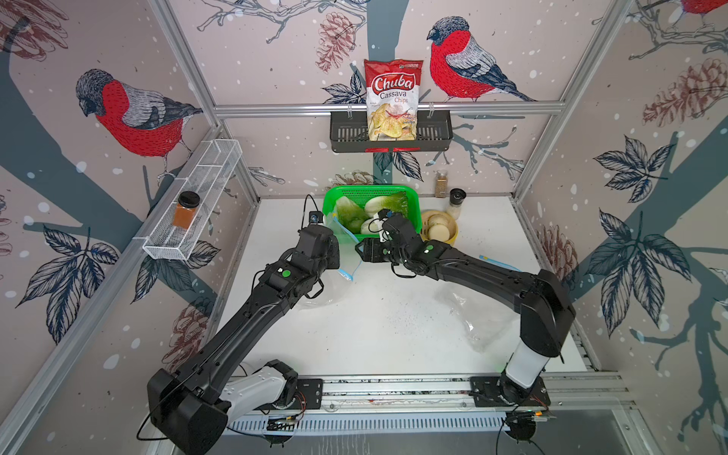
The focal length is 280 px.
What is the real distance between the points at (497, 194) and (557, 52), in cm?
57.9
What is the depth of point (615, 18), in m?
0.742
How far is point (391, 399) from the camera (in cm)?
74.4
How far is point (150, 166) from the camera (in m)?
0.705
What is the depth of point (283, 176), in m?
1.204
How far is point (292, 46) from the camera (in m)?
0.829
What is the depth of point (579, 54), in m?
0.846
